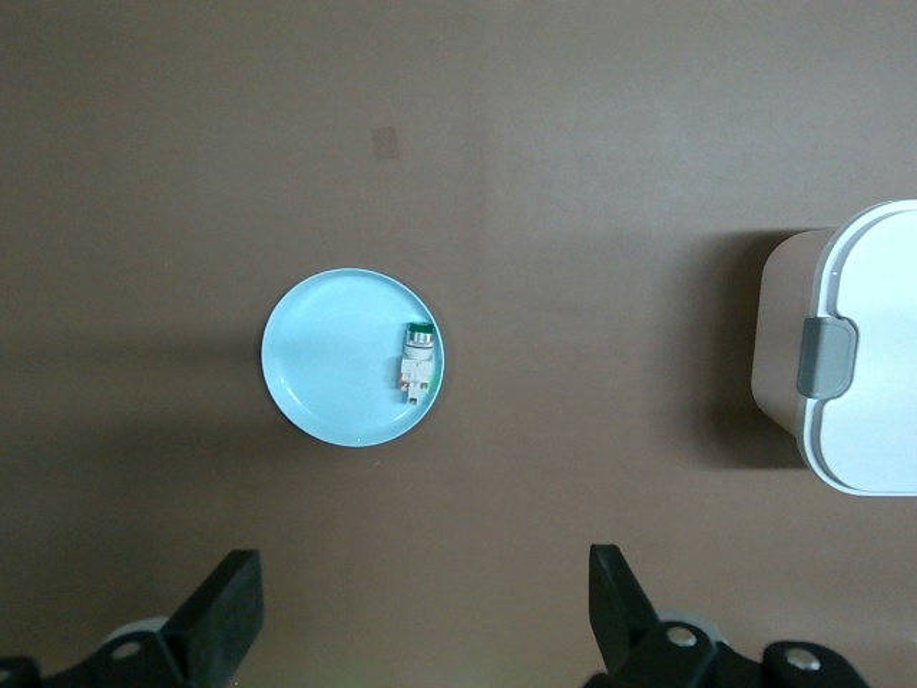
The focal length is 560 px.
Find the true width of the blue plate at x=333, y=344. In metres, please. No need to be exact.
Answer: I'd say 0.18 metres.
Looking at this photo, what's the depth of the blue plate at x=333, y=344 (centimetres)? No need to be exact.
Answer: It's roughly 58 centimetres from the lens.
